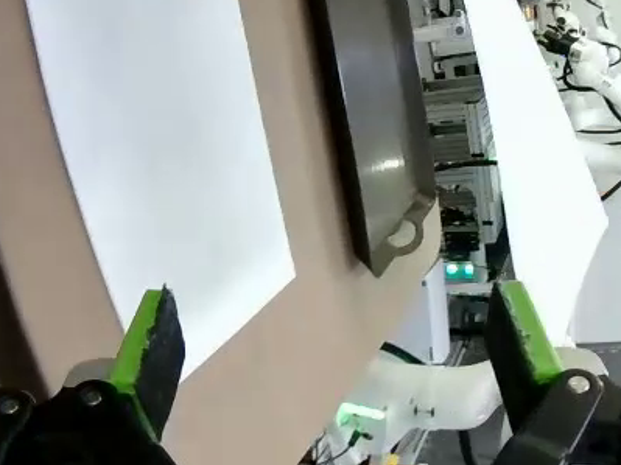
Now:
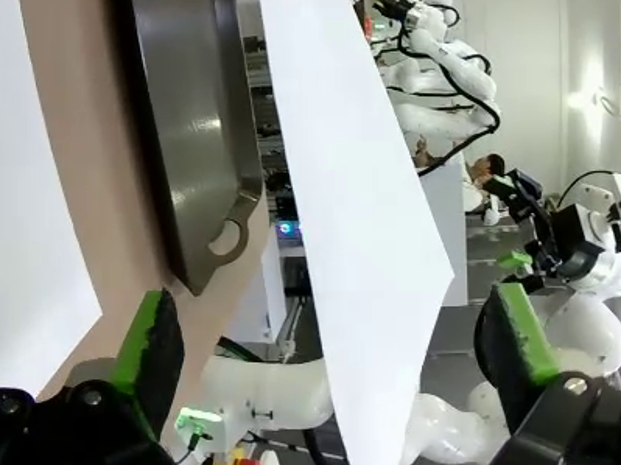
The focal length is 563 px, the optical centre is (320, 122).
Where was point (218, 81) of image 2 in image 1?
[398, 94]
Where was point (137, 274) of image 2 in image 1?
[329, 255]
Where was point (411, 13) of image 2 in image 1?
[575, 47]
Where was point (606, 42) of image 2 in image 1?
out of view
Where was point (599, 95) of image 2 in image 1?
out of view
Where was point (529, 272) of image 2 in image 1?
out of view
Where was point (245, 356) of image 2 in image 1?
[410, 361]
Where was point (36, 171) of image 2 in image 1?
[249, 144]
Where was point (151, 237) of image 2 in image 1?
[339, 221]
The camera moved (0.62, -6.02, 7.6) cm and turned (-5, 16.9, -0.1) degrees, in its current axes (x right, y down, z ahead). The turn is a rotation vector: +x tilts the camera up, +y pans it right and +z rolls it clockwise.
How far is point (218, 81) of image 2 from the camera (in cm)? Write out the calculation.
Same point in image 1: (398, 94)
Lens distortion: small
With the camera's turn undone = (398, 94) rotated by (5, -16.9, 0.1) degrees = (231, 44)
Shift in y = 44 - 81 = -37 px
Pixels from centre = 44 - 122 = -78 px
Depth = (focal length * move down - pixels from centre * move ahead) / shift = (563 * (-6.02) - (-78) * 7.6) / (-37) = (-3389.26 - (-592.8)) / (-37) = -2796.46 / (-37) = 75.6 cm
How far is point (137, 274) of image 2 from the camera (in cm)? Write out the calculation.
Same point in image 1: (329, 255)
Lens distortion: too large to triangulate
Depth by eye: about 51.9 cm
